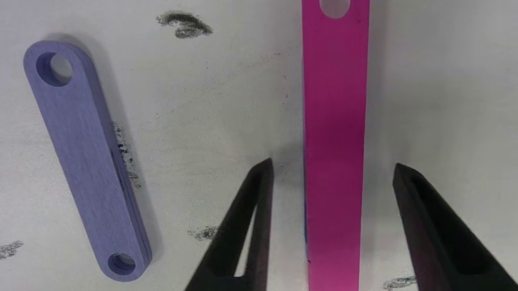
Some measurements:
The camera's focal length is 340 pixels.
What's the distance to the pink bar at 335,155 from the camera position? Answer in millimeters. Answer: Close to 112 mm.
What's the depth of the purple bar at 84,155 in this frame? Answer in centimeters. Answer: The purple bar at 84,155 sits about 11 cm away.
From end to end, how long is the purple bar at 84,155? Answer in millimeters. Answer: It measures roughly 86 mm.
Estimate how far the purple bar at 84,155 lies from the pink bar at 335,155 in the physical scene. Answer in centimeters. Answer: Approximately 9 cm.
